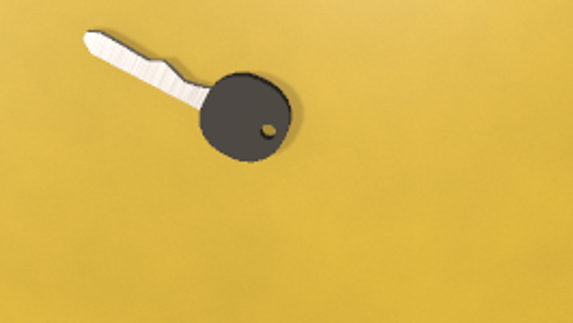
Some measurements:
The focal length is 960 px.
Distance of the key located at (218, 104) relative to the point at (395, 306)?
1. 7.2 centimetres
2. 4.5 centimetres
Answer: 1
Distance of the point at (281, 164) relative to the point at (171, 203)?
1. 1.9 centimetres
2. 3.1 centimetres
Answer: 2
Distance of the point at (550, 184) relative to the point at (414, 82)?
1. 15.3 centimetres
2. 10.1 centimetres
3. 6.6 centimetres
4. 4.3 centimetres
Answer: 4
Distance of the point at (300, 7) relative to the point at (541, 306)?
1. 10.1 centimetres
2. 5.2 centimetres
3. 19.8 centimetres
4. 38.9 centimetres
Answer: 1
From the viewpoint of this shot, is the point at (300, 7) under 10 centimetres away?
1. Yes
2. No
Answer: 2
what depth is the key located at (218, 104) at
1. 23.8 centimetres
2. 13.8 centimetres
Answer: 1
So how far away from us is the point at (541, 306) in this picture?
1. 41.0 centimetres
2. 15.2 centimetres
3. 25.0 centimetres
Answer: 3
